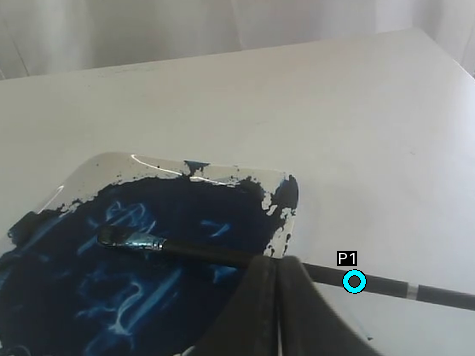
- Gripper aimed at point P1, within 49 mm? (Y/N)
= N
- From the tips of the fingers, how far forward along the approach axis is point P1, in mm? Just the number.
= 156
